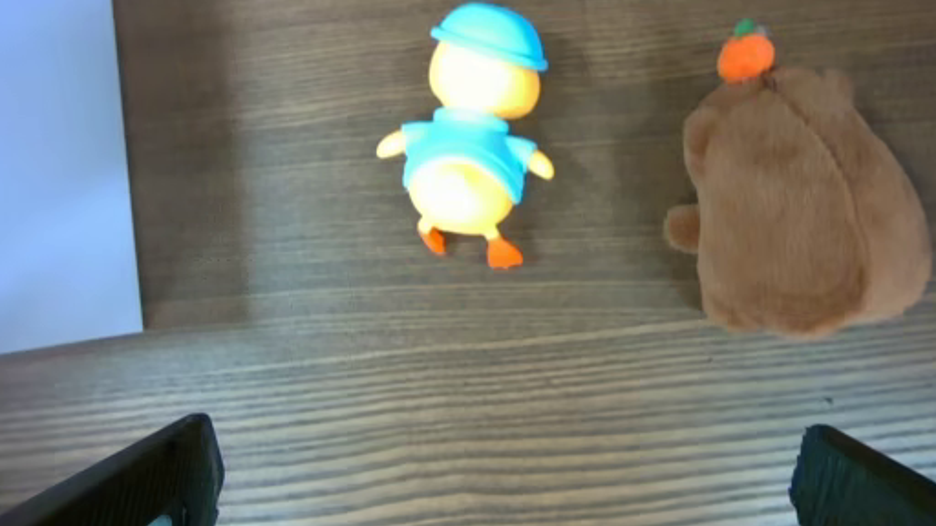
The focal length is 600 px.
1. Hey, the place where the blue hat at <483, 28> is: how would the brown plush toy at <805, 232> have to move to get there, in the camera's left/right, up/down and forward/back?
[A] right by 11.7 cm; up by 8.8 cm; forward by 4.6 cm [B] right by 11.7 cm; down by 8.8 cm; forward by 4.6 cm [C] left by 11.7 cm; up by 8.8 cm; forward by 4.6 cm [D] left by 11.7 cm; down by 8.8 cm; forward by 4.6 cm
C
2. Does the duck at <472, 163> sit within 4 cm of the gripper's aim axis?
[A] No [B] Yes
B
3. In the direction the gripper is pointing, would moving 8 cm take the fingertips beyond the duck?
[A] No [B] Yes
A
